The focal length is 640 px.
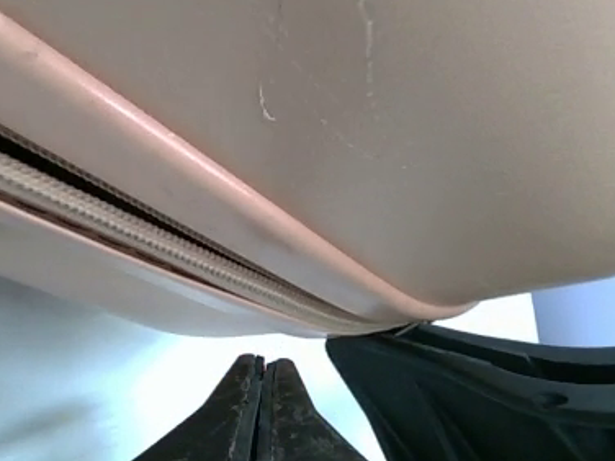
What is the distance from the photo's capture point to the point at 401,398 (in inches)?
7.92

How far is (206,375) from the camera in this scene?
0.30 m

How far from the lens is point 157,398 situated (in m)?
0.27

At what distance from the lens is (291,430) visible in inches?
3.84

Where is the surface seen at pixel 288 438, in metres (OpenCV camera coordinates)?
(-0.003, 0.032, 0.094)

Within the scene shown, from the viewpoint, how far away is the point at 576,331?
72.9 centimetres

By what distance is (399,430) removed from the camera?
20.5 centimetres

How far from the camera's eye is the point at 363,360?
0.683 ft

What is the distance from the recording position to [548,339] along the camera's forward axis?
0.74 m

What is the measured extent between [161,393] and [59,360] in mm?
53

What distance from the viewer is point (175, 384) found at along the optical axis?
0.28 metres

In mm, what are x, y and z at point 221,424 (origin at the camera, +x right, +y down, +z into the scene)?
(-14, 31, 100)

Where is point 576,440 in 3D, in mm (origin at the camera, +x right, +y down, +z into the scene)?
(69, 54, 160)
